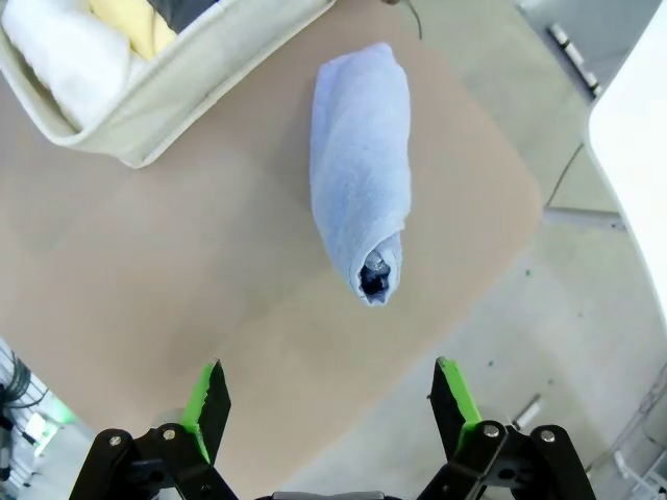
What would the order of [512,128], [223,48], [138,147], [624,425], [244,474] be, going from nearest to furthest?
[223,48] < [138,147] < [244,474] < [512,128] < [624,425]

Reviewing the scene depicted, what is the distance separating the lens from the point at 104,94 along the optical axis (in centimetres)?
24.0

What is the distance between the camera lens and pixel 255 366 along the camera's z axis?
0.39 m

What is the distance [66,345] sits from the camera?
34.7cm

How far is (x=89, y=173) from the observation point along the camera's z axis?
0.33m

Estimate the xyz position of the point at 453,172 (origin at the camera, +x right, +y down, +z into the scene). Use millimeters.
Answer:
(127, -92, 387)

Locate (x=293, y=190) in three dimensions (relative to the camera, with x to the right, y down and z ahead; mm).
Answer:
(-40, -66, 363)

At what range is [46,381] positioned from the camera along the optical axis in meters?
0.35

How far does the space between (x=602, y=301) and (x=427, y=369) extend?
102.0cm

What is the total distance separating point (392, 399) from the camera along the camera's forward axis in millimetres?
1456

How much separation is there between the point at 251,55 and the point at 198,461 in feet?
1.06

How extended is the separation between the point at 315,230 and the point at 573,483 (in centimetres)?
32.6

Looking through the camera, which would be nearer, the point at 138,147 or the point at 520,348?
the point at 138,147

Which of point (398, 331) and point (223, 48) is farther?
point (398, 331)

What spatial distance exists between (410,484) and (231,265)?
1656 millimetres

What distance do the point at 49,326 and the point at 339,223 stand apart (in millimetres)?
356

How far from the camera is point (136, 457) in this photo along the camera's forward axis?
85 millimetres

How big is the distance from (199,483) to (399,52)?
402 millimetres

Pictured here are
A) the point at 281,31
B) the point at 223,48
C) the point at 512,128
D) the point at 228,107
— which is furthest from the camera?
the point at 512,128

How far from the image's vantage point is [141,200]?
34.1cm

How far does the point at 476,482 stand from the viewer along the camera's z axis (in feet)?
0.24

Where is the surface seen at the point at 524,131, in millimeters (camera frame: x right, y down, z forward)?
(783, -521, 1374)

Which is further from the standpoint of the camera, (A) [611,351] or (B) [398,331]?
(A) [611,351]
